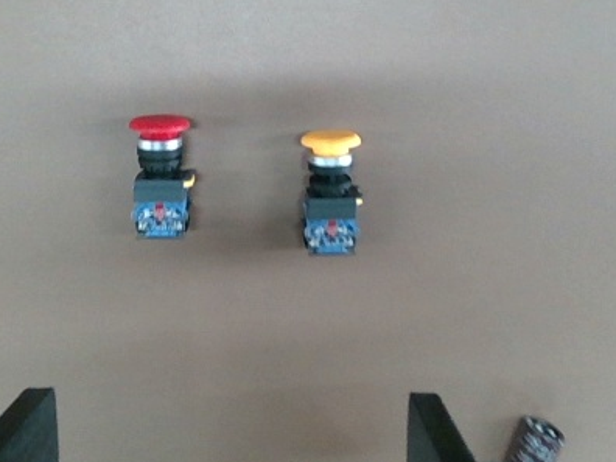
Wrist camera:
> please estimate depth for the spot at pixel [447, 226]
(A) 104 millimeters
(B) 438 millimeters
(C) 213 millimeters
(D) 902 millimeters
(B)
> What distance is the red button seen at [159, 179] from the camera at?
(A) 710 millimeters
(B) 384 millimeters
(B)
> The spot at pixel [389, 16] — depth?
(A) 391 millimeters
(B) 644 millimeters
(A)
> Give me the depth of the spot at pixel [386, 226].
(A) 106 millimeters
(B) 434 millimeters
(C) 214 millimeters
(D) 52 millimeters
(B)
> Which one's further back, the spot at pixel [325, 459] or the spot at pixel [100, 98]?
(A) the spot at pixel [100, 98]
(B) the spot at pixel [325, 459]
(B)
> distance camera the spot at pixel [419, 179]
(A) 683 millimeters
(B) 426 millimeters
(B)
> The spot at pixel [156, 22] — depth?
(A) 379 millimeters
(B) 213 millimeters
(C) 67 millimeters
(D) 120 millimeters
(A)
